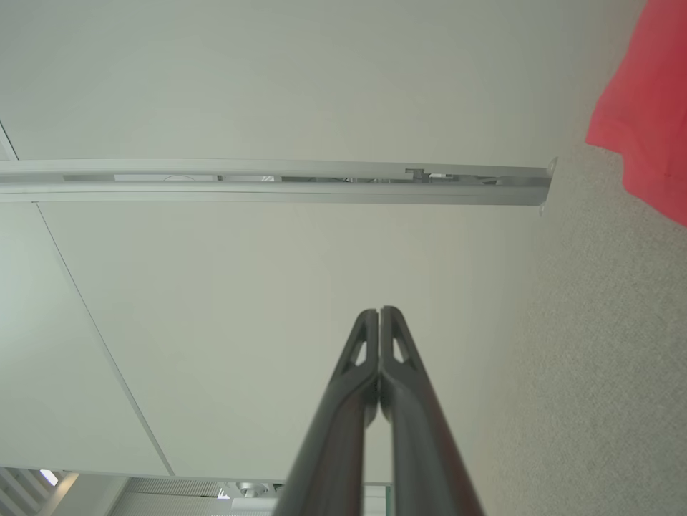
Operator: How far away from the viewer does the spot at pixel 32,135 sit, in mm?
Robot: 687 mm
Operator: Does the spot at pixel 582,36 appear closer to the camera than the spot at pixel 166,362 in this picture?
Robot: yes
Operator: In three-dimensional space, how far apart are the spot at pixel 197,56 and the spot at pixel 67,407, in mm?
Robot: 1019 mm
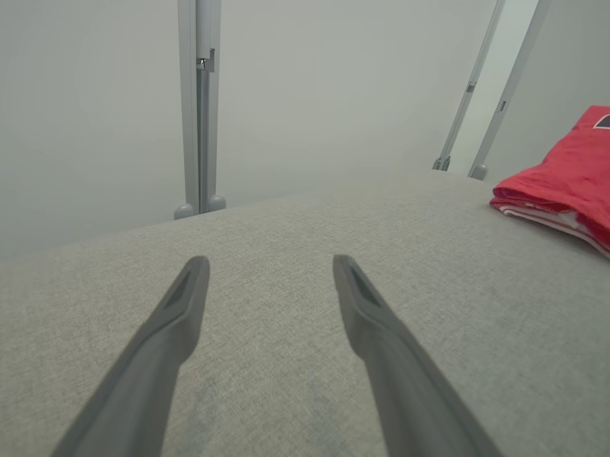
Operator: How far away from the viewer does the spot at pixel 108,133 sit, in mm?
Robot: 440 mm
Operator: Does the spot at pixel 356,110 appear closer to the camera than the spot at pixel 43,224 in this picture?
Robot: no
Operator: In three-dimensional space, how far apart are the spot at pixel 248,74 and the spot at pixel 300,214, in mm?
Robot: 386 mm
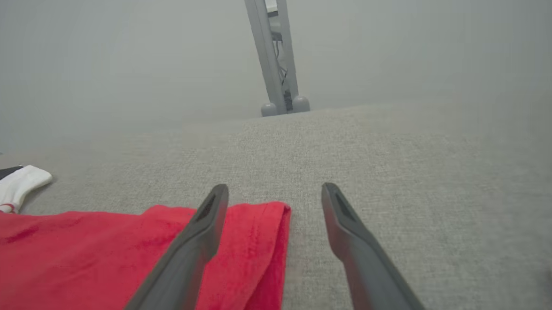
Operator: How far away from the viewer does the spot at pixel 251,242 sit, in mm?
Robot: 137 mm
Operator: Does the spot at pixel 236,17 appear closer to the camera than the spot at pixel 236,158 in this picture?
Robot: no
Operator: In three-dimensional space, how far apart are the spot at pixel 405,176 and the spot at pixel 242,275, in mm?
Robot: 127 mm
